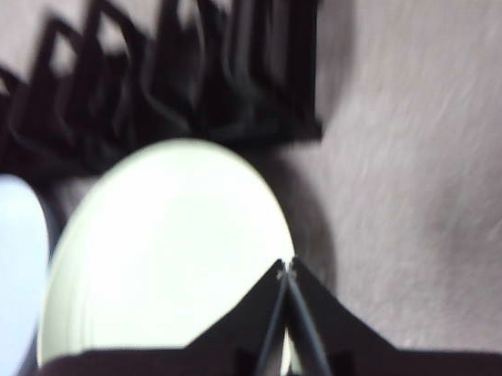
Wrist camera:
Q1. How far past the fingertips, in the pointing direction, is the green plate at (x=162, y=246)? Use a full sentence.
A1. Along where the gripper points, the separation between its tips and the green plate at (x=162, y=246) is 13.3 cm.

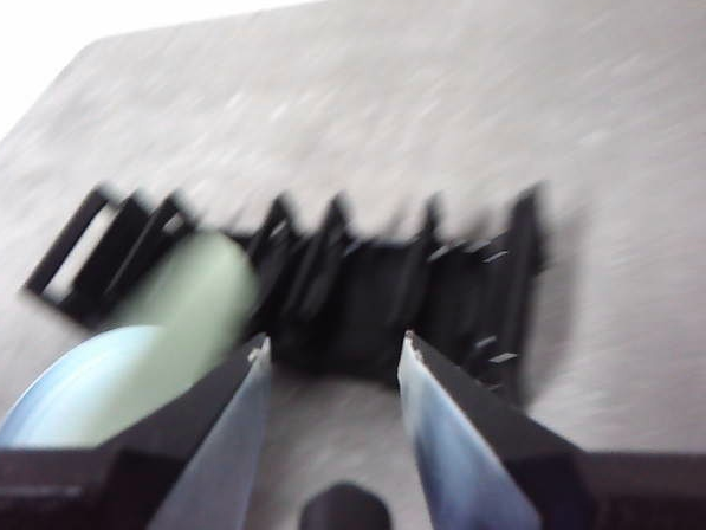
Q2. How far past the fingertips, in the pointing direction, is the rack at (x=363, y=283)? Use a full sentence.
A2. Along where the gripper points, the separation between its tips and the rack at (x=363, y=283) is 26.0 cm.

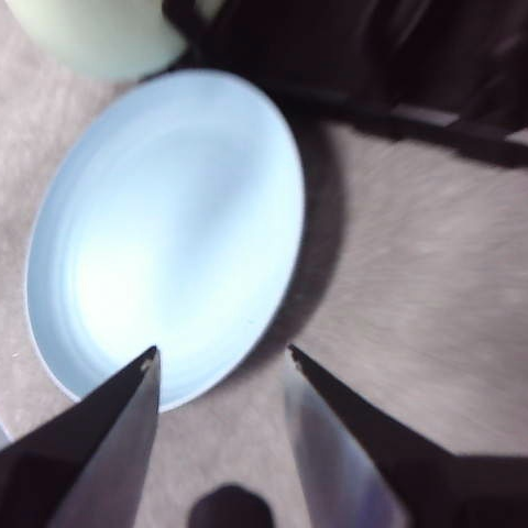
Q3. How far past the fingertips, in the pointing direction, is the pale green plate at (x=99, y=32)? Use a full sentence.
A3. Along where the gripper points, the separation between its tips and the pale green plate at (x=99, y=32) is 15.8 cm.

